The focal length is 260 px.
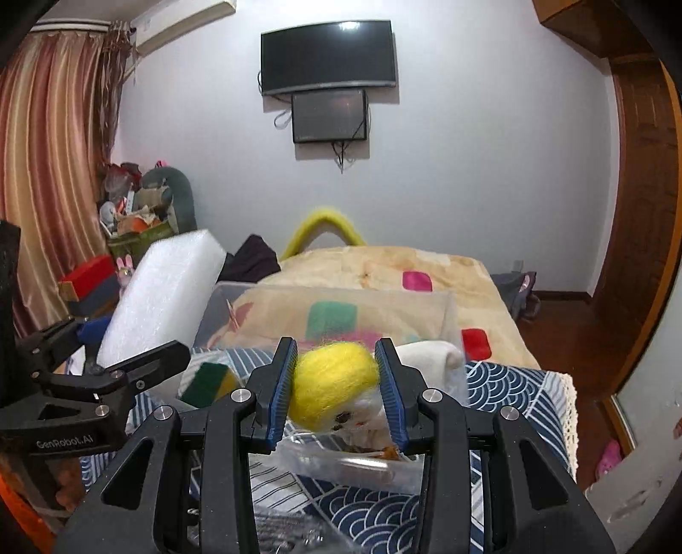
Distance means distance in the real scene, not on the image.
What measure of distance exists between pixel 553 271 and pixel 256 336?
1995 millimetres

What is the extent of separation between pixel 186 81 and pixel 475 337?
2.029 m

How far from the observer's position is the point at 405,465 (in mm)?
103

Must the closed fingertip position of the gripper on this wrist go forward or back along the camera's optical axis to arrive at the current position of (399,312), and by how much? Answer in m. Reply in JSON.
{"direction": "forward", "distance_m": 0.112}

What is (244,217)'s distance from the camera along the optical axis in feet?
5.118

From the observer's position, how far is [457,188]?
1.296m

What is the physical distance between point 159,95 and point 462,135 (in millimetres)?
2000

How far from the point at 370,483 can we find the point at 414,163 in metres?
1.444

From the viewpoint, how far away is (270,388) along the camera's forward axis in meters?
0.079

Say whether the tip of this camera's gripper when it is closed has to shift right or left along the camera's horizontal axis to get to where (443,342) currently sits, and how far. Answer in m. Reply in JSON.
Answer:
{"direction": "right", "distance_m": 0.065}

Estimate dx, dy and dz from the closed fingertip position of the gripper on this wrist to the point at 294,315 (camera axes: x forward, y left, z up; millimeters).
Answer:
(146, 42, 3)

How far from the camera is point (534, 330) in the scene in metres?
1.244

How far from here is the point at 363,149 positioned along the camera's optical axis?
128.6 cm

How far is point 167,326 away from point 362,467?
0.132 metres

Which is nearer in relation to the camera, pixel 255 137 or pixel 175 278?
pixel 175 278

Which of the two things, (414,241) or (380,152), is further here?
(414,241)

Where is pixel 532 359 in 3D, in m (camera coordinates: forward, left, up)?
(0.423, -0.419, -0.159)

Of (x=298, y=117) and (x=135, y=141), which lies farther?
(x=135, y=141)

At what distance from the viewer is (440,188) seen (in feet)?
4.315

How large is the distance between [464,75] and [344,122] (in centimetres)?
75.9

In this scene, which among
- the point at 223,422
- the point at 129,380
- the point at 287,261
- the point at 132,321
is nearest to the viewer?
the point at 223,422

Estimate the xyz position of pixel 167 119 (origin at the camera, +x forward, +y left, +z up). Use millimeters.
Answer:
(1272, 1137, 1123)

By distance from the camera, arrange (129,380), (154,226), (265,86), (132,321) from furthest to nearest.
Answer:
(154,226), (265,86), (132,321), (129,380)

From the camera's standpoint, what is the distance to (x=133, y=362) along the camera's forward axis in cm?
10.0

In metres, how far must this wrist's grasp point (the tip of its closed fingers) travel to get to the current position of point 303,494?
0.121

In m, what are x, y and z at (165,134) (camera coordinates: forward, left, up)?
(1.327, 1.161, 1.027)

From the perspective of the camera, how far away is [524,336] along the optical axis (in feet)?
4.014
